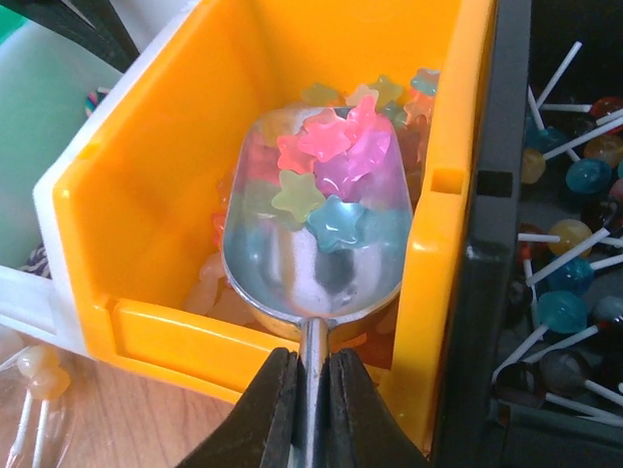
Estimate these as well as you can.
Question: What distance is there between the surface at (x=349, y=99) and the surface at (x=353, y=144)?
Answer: 3.2 inches

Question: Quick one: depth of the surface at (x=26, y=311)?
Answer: 6.2 inches

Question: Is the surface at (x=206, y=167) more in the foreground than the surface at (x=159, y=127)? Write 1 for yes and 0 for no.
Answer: 0

